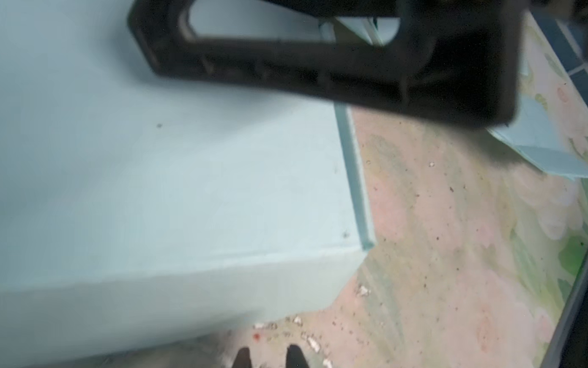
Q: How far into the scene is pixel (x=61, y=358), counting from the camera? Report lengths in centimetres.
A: 8
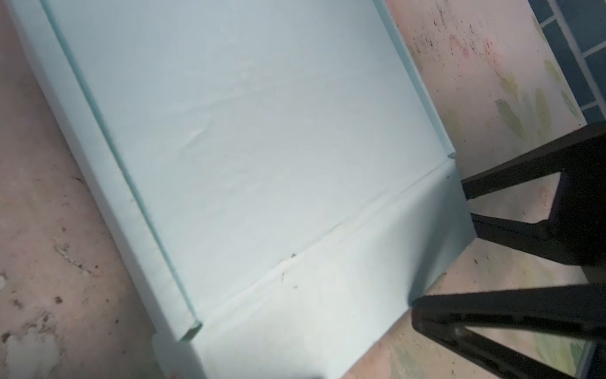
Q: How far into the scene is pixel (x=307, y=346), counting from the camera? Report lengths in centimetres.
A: 9
